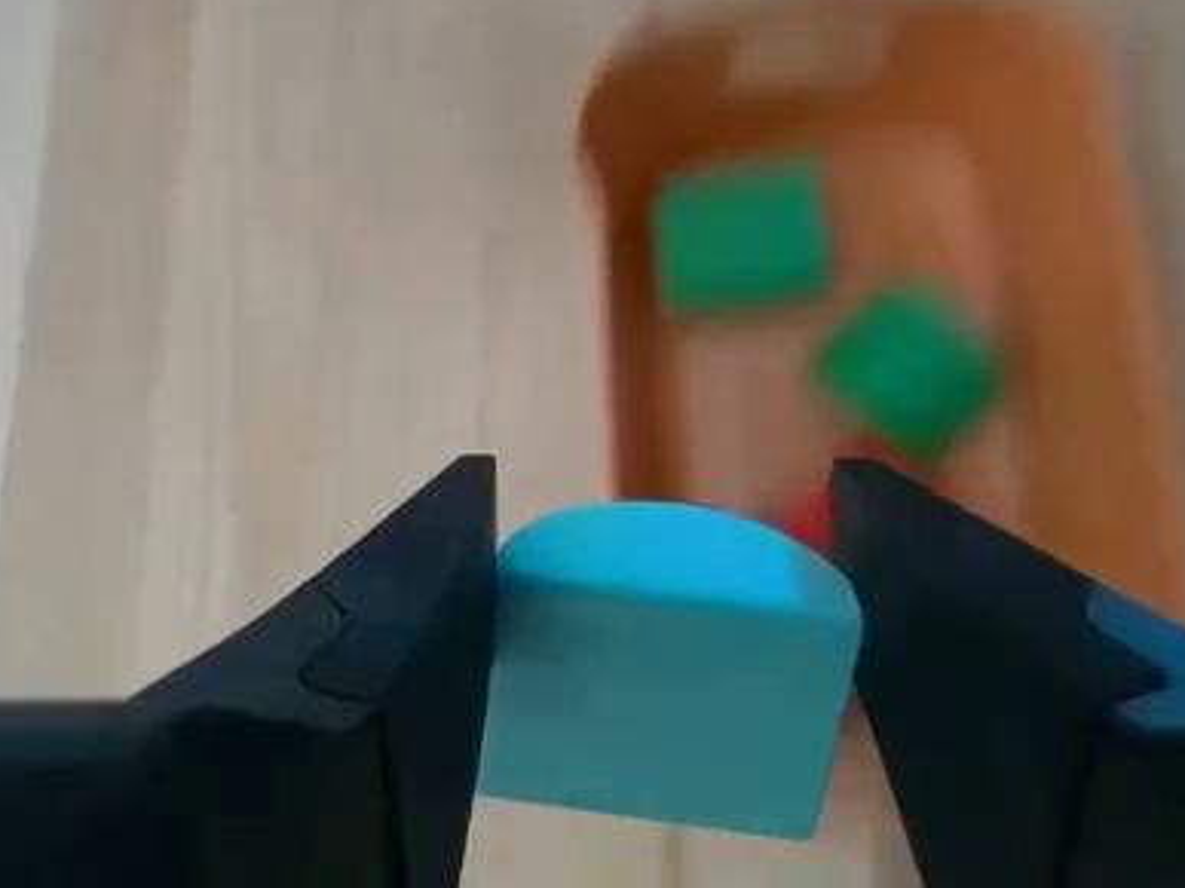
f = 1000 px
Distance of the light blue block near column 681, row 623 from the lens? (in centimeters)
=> 9.5 centimeters.
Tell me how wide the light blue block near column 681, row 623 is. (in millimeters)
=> 34 millimeters.
